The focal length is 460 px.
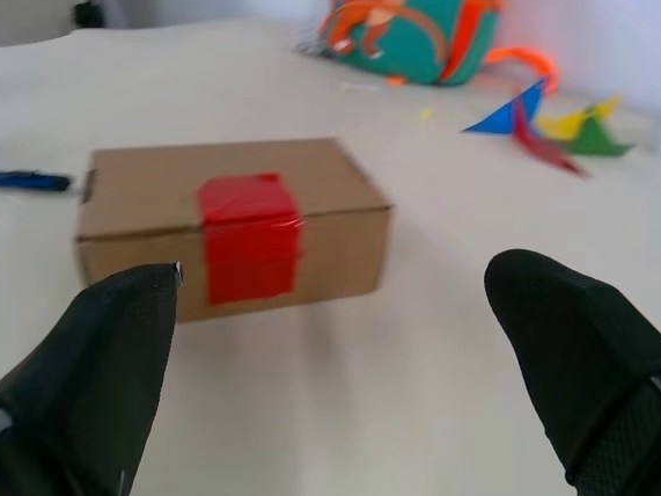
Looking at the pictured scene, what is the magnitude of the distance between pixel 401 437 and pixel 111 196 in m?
0.169

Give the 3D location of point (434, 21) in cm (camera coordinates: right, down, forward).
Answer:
(13.7, -30.0, 60.0)

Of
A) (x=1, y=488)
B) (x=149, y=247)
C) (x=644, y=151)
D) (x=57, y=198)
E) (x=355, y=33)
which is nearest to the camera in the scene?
(x=1, y=488)

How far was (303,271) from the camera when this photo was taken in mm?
228

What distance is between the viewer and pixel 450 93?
0.628 m

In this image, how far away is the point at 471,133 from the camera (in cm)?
48.6

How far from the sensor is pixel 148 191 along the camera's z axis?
8.53 inches

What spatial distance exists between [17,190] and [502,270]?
348mm

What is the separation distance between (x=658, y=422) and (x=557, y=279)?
0.089 ft

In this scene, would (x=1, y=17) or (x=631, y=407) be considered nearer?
(x=631, y=407)

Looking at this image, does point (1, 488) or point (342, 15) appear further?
point (342, 15)

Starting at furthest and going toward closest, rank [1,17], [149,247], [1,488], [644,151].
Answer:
[1,17] > [644,151] > [149,247] > [1,488]

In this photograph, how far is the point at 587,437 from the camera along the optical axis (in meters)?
0.069

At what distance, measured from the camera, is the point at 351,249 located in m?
0.231

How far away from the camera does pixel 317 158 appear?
0.263m

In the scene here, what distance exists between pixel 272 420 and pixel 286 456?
1.7cm

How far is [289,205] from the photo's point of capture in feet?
0.700

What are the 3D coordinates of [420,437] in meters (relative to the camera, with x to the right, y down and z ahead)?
(0.036, 0.077, 0.183)

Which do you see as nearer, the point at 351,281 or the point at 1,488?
the point at 1,488

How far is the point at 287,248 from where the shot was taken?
0.706ft

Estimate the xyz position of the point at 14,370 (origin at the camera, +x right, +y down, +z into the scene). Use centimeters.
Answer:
(-4.3, 1.7, 6.0)

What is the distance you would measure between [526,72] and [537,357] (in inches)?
29.04

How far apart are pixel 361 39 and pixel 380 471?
2.044 ft
